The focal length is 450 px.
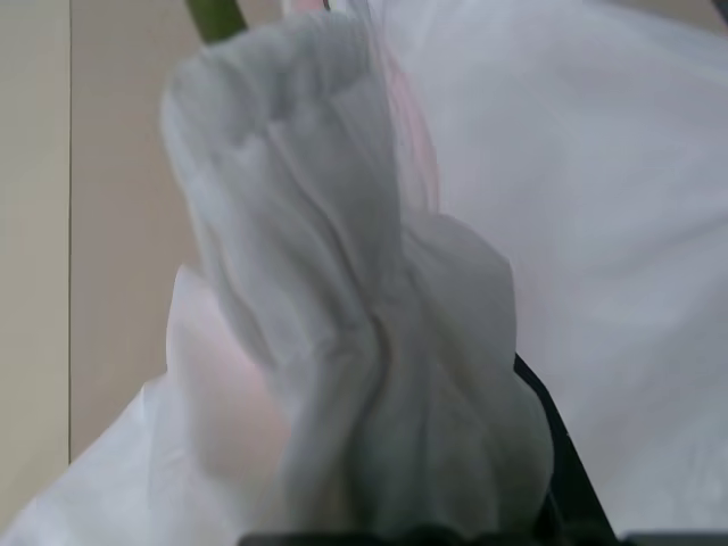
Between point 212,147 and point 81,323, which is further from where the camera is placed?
point 81,323

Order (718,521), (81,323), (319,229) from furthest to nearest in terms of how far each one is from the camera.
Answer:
(81,323) > (718,521) > (319,229)

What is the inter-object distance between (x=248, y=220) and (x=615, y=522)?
0.17 metres

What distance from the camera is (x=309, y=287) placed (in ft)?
0.21

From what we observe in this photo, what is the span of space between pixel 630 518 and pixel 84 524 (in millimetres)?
236

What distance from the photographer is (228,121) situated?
0.07m

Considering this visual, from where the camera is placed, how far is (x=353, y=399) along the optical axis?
5.9cm

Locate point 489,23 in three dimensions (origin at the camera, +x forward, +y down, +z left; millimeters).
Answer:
(220, -126, -65)

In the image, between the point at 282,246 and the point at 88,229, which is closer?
the point at 282,246

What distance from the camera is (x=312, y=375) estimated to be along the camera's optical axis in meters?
0.06

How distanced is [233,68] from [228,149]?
0.01 m

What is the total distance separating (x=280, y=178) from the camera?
0.230ft

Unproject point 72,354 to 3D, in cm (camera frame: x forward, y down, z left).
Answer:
(24.0, 4.3, 15.6)

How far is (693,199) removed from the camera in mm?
173

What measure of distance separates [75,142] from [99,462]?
0.20 meters

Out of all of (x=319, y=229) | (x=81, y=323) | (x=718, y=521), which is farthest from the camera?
(x=81, y=323)

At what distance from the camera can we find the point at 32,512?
220 mm

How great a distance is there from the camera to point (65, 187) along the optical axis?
0.28 metres

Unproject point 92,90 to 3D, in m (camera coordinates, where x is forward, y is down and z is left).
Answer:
(0.301, -0.126, 0.182)

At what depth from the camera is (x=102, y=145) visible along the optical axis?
27.9 centimetres

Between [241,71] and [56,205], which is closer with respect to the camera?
[241,71]
